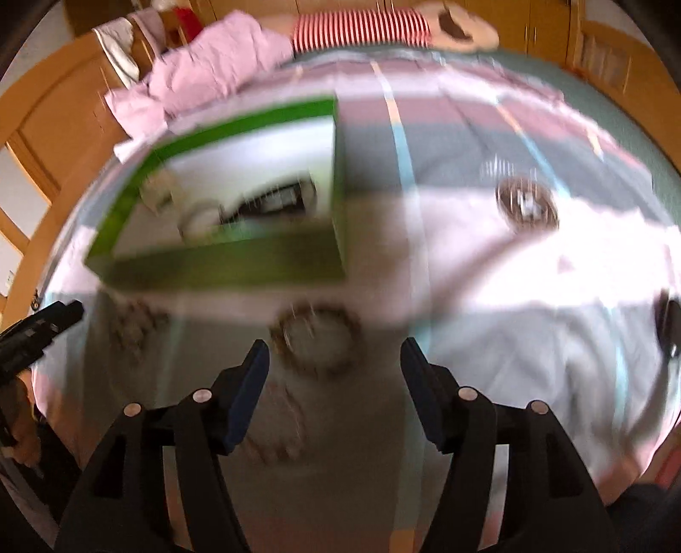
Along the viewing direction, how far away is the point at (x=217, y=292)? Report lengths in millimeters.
215 millimeters, roughly.
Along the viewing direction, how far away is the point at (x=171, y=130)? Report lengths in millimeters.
444 millimeters, roughly.
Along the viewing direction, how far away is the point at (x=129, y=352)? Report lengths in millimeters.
198 millimeters, roughly.
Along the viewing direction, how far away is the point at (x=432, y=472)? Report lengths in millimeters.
123 millimeters, roughly.
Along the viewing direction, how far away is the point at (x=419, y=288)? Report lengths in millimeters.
190 millimeters, roughly.
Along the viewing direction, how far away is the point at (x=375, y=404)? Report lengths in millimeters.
154 millimeters, roughly.
